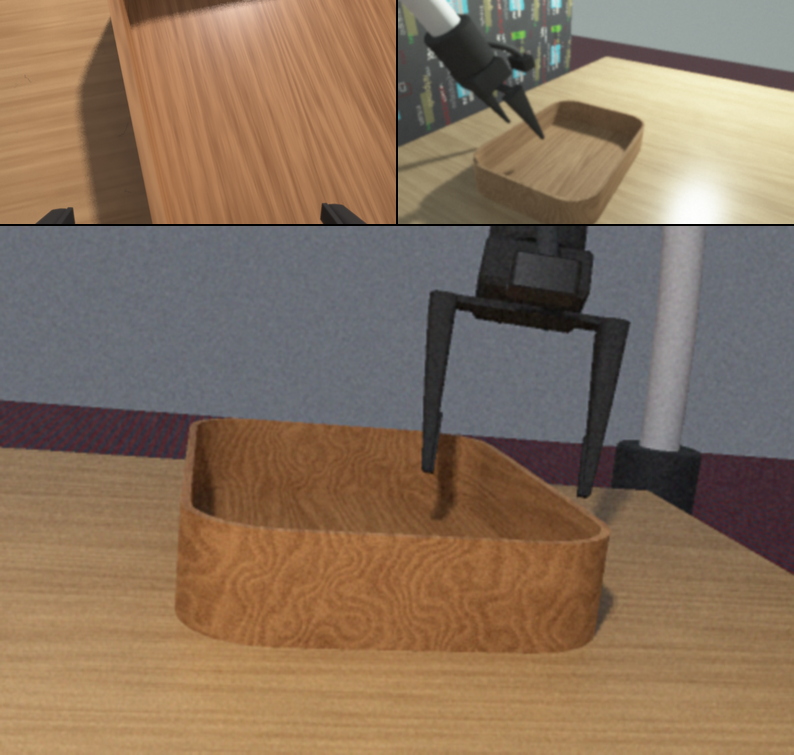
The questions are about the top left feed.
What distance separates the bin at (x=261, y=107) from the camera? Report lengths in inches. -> 6.8in
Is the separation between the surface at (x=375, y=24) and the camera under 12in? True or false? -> True
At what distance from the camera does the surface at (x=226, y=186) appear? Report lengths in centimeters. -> 15.8cm
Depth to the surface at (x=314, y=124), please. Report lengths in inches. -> 6.7in
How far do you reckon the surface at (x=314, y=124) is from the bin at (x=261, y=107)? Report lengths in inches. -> 1.3in
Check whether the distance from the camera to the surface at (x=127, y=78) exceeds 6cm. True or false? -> True
